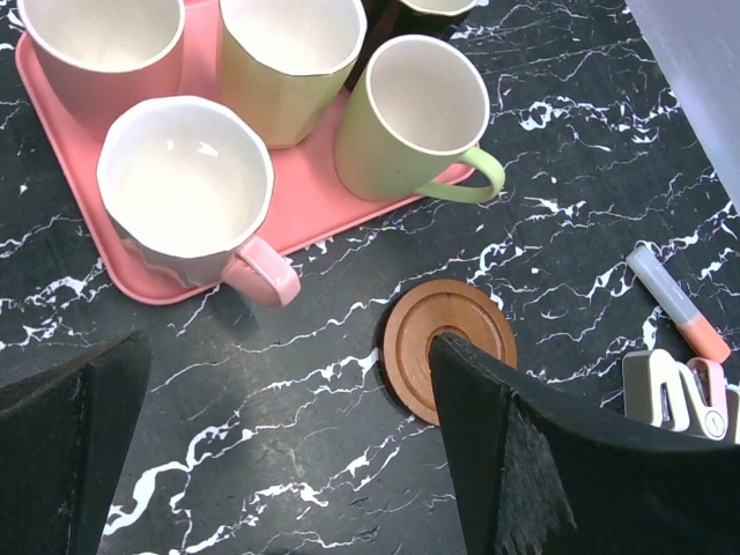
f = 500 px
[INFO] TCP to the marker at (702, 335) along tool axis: 15.1 cm.
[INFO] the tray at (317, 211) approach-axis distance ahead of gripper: 19.9 cm.
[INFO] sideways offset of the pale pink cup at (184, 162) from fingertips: Left by 6.0 cm.
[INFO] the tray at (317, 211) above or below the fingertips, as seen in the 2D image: Above.
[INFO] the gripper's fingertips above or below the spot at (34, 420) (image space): Above.
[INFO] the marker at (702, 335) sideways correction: Right by 34.3 cm.
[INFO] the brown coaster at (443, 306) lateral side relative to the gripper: Right.
